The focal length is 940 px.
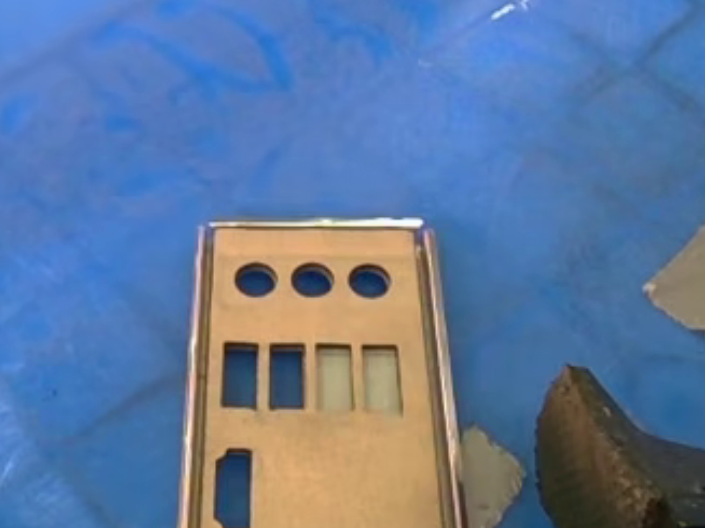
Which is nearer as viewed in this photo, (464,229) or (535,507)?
(535,507)

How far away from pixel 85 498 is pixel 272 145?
0.317 ft

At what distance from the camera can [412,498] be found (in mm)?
165

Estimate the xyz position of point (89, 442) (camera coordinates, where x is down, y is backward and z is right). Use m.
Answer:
(0.034, -0.171, -0.050)

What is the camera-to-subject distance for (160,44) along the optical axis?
0.24 m

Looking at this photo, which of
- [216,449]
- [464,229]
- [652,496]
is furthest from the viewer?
[464,229]

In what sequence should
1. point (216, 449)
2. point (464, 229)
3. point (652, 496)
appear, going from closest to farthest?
point (652, 496)
point (216, 449)
point (464, 229)

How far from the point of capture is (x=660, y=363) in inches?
7.45

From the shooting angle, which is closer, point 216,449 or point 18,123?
point 216,449

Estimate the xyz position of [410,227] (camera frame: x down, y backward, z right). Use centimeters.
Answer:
(-0.7, -20.4, 1.1)

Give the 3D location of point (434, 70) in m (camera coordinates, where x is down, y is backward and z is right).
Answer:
(-0.047, -0.241, 0.019)

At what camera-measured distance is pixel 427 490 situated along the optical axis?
16.6 cm

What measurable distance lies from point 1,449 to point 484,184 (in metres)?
0.12

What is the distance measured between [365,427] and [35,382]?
66mm

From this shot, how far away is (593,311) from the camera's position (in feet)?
0.64

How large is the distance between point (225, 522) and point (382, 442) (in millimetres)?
32

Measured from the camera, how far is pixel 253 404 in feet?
0.58

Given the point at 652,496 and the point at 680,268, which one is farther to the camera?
the point at 680,268

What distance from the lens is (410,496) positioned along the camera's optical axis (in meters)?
0.17

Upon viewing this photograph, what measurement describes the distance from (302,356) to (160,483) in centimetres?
3.7

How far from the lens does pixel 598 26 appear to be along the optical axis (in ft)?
0.83

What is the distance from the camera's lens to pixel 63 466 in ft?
0.55

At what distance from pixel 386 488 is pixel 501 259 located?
0.197ft
